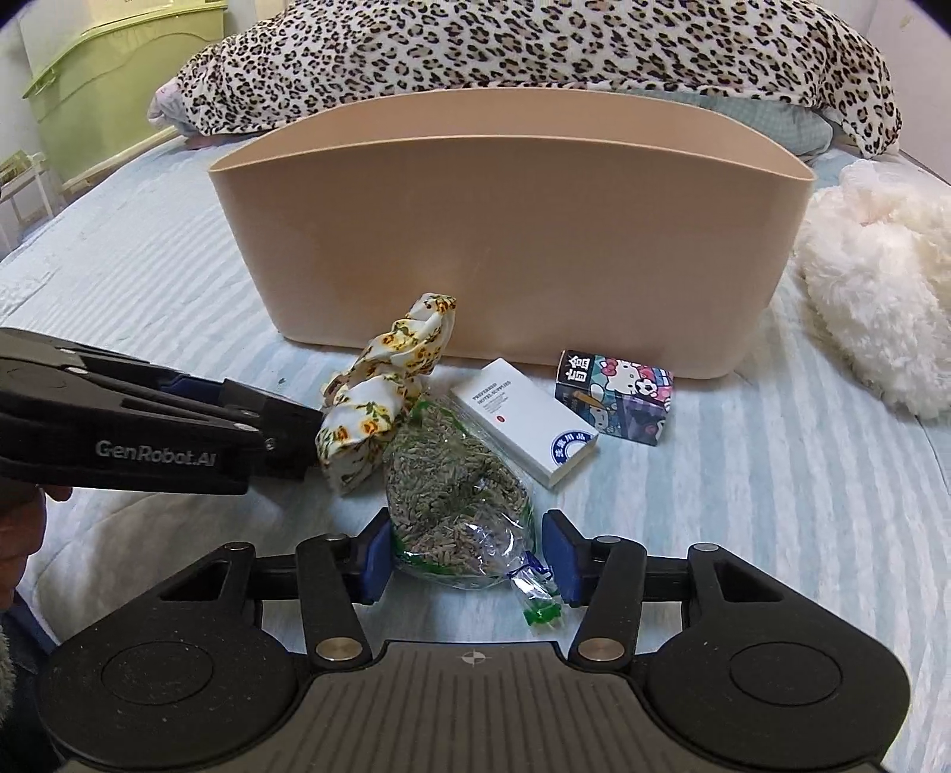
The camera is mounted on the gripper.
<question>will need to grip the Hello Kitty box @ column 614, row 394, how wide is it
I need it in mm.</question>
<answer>34</answer>
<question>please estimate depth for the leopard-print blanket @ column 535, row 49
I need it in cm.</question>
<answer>48.6</answer>
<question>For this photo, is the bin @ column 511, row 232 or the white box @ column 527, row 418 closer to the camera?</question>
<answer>bin</answer>
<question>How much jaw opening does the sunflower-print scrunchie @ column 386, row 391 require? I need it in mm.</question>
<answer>29</answer>
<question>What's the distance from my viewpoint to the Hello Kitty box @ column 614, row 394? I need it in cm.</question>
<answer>17.4</answer>
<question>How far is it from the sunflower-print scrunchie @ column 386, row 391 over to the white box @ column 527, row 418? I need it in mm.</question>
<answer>57</answer>
